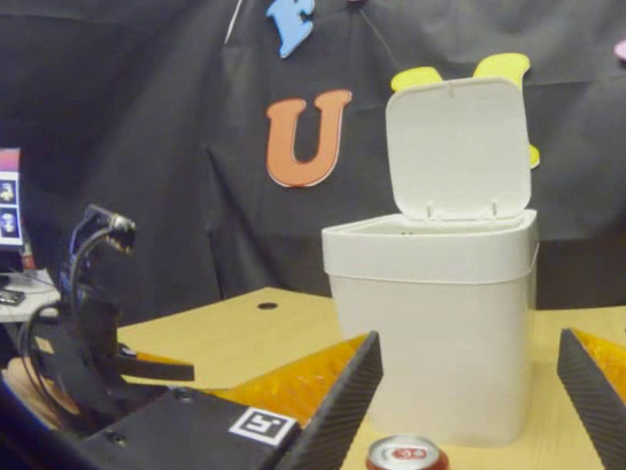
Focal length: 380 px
[INFO] the spot at pixel (224, 317) distance from viewpoint: 0.91 meters
[INFO] greater camera distance (the spot at pixel (422, 316), the spot at pixel (241, 155)): the spot at pixel (241, 155)
[INFO] measured depth of the spot at pixel (246, 314): 0.93 meters
[INFO] the spot at pixel (259, 199) range from camera: 1.17 meters
[INFO] the spot at pixel (167, 83) camera depth: 1.09 meters
[INFO] the spot at pixel (169, 123) depth (from camera): 1.13 meters
